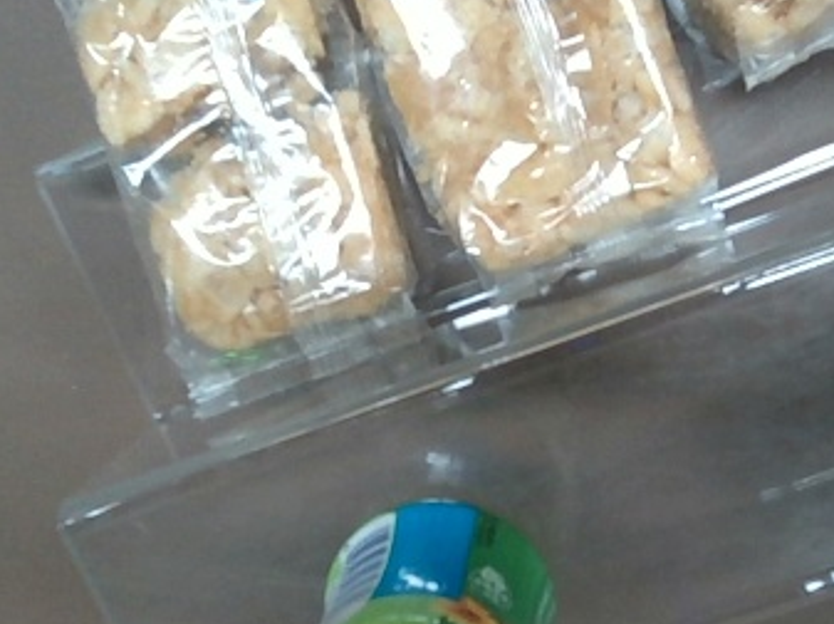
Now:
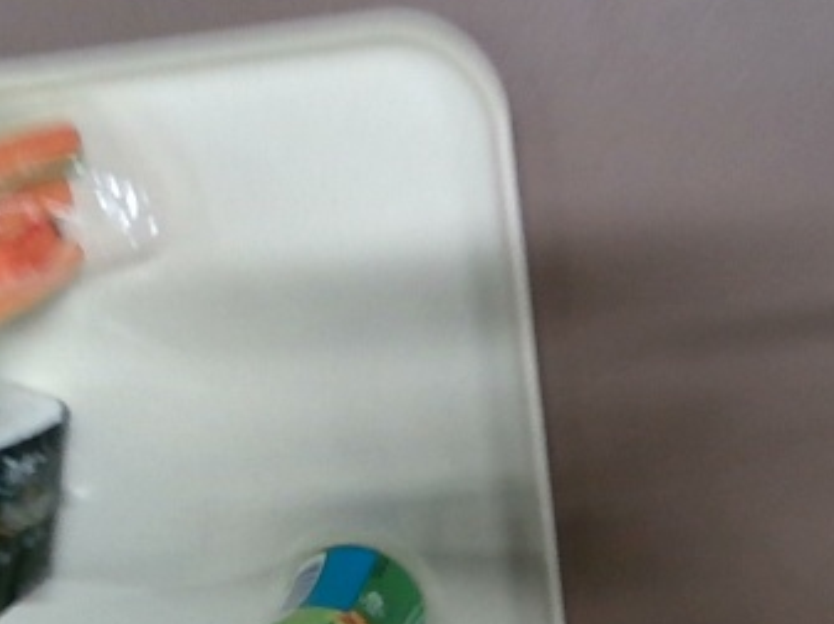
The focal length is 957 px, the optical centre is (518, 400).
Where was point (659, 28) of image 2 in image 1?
out of view
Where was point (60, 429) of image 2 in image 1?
out of view
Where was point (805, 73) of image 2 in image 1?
out of view
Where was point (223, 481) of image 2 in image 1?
out of view
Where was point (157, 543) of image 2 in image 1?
out of view
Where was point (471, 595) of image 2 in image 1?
out of view
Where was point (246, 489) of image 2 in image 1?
out of view
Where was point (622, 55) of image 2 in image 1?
out of view
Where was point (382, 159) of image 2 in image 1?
out of view
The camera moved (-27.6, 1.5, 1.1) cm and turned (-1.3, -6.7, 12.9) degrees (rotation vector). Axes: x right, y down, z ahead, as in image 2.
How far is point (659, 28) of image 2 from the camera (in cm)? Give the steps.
Match in image 1: out of view, so can't triangulate
Depth by eye ~ 28.4 cm
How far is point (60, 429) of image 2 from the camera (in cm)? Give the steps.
Match in image 1: out of view, so can't triangulate
Depth by eye ~ 33.2 cm
